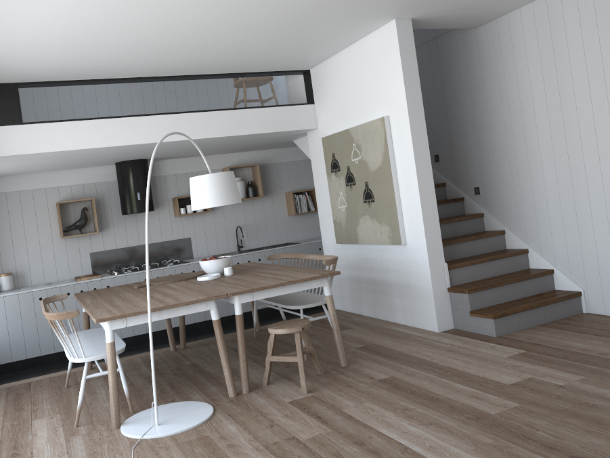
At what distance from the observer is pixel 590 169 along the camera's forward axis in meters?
5.20

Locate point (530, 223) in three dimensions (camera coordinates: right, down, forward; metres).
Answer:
(2.18, -0.05, 5.90)

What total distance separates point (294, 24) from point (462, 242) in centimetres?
267

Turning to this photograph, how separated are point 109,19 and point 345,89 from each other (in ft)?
9.02

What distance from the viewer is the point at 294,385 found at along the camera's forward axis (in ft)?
14.7

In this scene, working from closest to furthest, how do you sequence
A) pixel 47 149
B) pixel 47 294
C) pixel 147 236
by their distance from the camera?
pixel 147 236
pixel 47 149
pixel 47 294

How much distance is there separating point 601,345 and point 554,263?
136cm

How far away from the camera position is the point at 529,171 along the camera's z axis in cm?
580

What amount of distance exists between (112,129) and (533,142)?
13.5ft

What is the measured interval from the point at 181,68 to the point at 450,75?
2.92 meters

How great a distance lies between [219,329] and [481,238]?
2983 mm

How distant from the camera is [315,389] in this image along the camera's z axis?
4.33 m

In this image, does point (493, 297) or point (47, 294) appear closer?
point (493, 297)

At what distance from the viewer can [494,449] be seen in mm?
3040

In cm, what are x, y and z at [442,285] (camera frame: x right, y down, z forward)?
(124, 51, 549)

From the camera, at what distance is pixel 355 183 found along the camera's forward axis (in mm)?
6261

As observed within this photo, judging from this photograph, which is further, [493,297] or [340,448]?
[493,297]

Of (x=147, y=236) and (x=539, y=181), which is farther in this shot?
(x=539, y=181)

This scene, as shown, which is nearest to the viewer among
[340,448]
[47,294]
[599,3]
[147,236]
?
[340,448]

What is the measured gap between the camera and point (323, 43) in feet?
19.2

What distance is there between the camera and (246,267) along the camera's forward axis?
19.7 ft

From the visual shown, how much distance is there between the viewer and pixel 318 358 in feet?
16.9

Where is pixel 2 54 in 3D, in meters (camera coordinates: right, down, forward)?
(-2.45, -1.41, 4.68)
